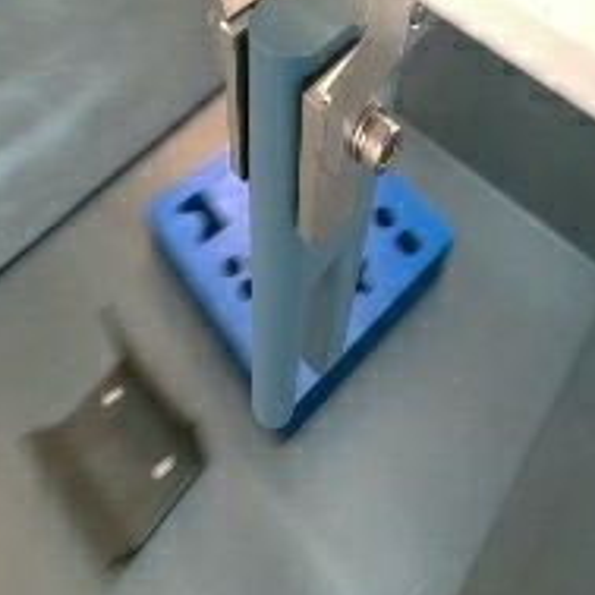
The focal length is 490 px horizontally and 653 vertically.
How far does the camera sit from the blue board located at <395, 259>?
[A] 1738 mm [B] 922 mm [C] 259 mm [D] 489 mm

[D] 489 mm

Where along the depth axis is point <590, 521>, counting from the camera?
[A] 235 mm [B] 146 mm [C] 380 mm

[C] 380 mm

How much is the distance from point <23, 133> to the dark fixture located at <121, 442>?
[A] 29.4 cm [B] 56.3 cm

[A] 29.4 cm

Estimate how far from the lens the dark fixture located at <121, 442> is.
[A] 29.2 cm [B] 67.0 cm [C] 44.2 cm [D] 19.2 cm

[C] 44.2 cm

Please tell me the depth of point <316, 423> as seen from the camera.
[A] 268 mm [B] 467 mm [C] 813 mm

[B] 467 mm

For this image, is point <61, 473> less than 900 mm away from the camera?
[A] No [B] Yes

[B] Yes

